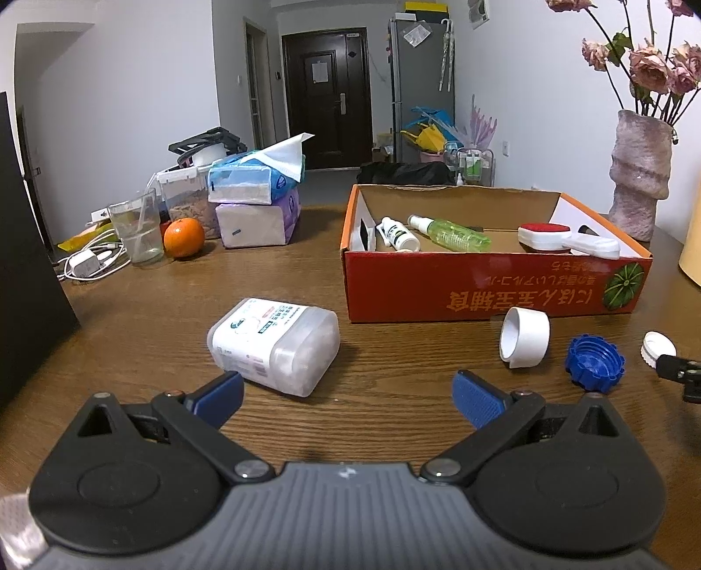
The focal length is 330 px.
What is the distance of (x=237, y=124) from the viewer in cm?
263.7

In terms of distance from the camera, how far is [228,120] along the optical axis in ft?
7.961

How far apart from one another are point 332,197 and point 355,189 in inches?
116.06

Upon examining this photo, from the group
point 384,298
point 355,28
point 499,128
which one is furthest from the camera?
point 355,28

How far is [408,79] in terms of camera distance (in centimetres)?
242.3

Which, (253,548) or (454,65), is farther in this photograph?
(454,65)

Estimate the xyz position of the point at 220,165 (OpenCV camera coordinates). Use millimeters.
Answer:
(-182, -179, 413)

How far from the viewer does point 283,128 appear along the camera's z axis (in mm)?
4066

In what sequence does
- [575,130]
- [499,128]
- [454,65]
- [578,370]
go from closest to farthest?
[578,370] → [575,130] → [499,128] → [454,65]

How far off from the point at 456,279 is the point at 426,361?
0.070 meters

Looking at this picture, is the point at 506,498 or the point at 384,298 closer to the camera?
the point at 506,498

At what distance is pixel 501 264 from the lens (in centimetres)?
24.7

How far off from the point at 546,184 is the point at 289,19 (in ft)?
13.959

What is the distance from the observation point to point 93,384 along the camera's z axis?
0.752 ft

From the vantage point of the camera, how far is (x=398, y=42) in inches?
88.05

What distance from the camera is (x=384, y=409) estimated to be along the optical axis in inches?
8.31

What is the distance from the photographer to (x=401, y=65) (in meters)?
2.356

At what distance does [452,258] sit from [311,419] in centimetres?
16.0

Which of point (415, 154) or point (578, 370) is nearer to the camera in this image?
point (578, 370)

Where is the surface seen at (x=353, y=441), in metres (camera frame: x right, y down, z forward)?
(0.002, 0.094, 0.191)

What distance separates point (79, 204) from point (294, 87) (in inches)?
125.10

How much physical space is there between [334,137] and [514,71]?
3371 mm

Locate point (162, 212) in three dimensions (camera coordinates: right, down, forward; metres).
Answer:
(-0.323, -0.137, 0.490)
